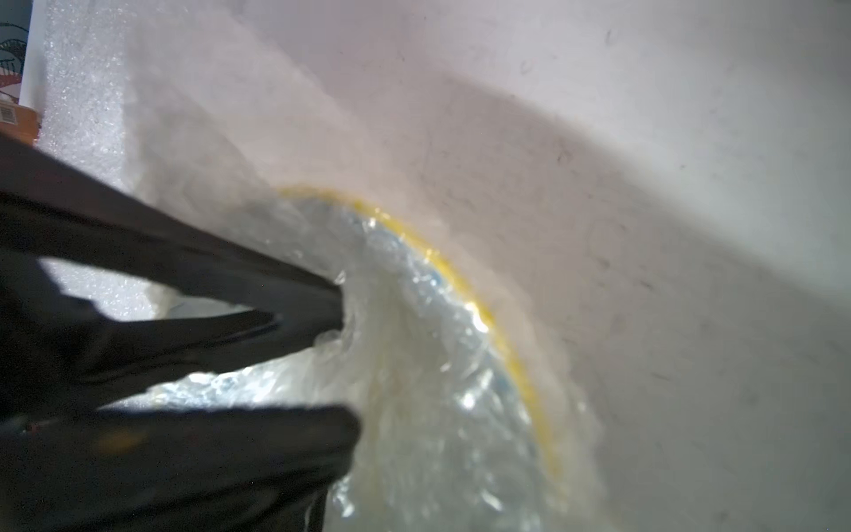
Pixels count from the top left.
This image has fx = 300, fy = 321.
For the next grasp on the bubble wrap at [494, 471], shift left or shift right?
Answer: Right
